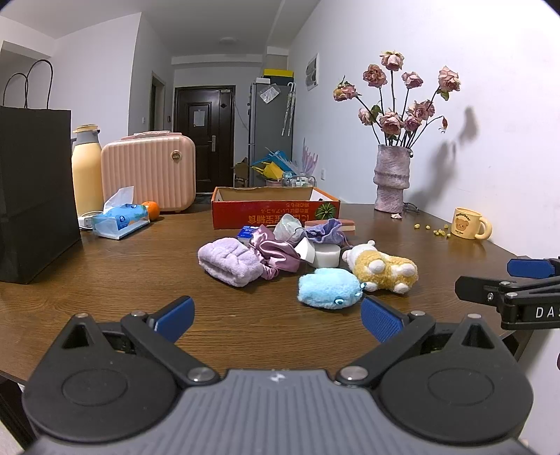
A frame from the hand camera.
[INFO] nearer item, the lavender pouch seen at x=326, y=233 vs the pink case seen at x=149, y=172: The lavender pouch.
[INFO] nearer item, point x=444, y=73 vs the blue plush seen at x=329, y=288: The blue plush seen at x=329, y=288.
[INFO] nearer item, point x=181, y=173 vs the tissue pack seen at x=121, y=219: The tissue pack seen at x=121, y=219.
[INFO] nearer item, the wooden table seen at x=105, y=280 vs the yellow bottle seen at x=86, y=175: The wooden table.
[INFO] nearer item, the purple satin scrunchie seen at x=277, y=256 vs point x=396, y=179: The purple satin scrunchie seen at x=277, y=256.
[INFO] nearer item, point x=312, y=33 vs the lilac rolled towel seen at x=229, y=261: The lilac rolled towel seen at x=229, y=261.
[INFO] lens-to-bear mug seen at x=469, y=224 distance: 61.7cm.
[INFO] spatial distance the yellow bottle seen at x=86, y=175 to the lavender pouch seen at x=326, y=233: 75.1cm.
